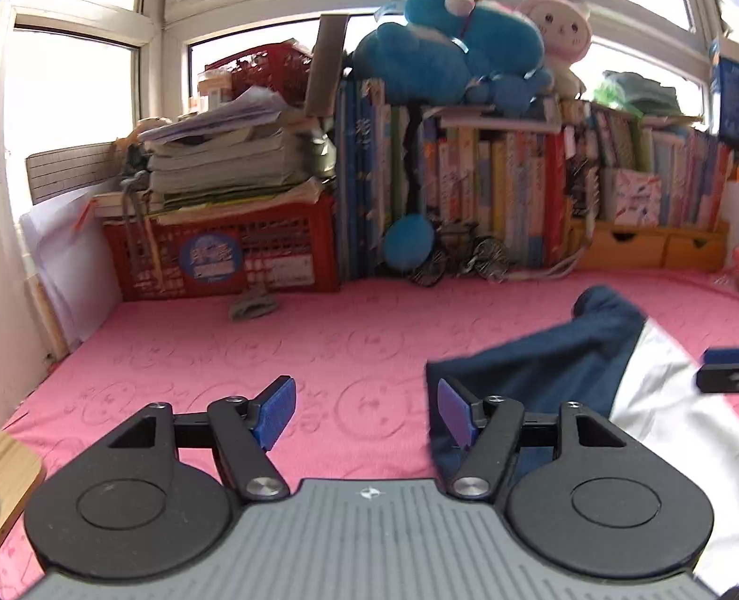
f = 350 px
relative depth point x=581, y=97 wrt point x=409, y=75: 8.5 centimeters.
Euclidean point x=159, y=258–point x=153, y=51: 48.4 centimeters.
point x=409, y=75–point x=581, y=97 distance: 36.6 centimeters.
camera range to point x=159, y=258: 45.3 centimeters.
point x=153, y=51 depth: 49.0 centimeters.
